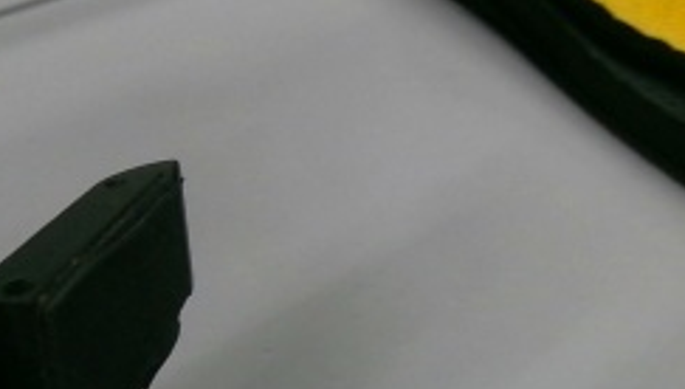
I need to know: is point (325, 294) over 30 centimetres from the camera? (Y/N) N
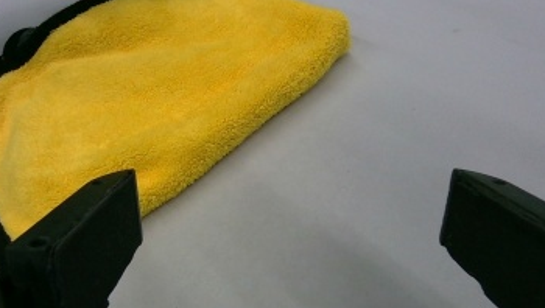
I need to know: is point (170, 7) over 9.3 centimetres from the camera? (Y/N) Y
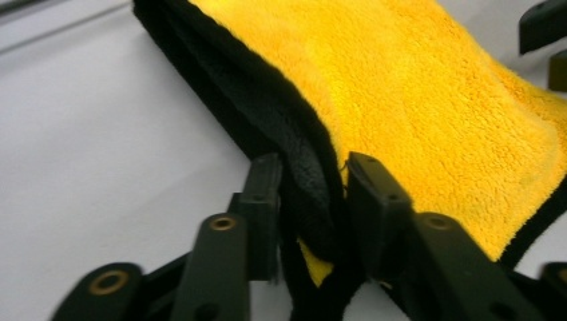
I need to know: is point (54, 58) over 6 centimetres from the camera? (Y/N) Y
